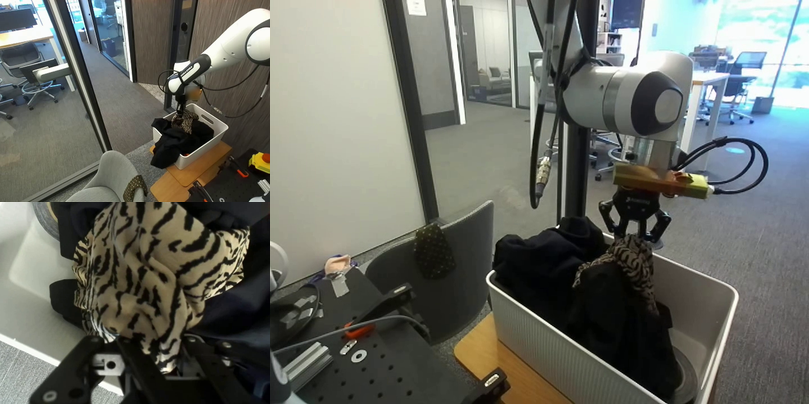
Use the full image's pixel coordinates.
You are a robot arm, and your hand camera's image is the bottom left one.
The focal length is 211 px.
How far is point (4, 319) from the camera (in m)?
0.243
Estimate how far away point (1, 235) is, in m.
0.286
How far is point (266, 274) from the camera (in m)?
0.175
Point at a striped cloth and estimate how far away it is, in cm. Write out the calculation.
Pixel: (141, 292)
Opposite edges: (121, 335), (186, 211)
Apparent span = √((186 − 121)² + (335 − 211)²) = 140 px
Physical span ≈ 7.9 cm
Distance from the camera = focal length × physical span / apparent span = 211 × 7.9 / 140 = 11.9 cm
